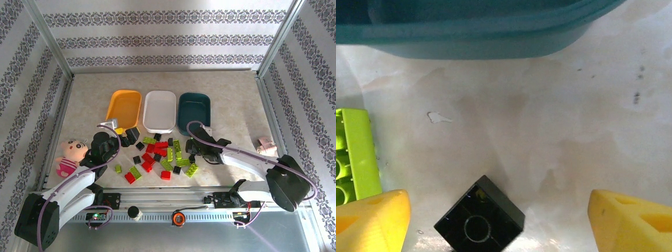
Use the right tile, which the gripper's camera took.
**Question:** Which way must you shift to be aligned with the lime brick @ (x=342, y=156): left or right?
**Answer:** Left

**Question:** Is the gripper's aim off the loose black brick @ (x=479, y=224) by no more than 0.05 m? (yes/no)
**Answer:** Yes

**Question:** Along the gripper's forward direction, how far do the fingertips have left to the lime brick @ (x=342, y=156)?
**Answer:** 4 cm

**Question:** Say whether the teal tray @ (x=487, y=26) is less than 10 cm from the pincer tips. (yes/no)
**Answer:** Yes

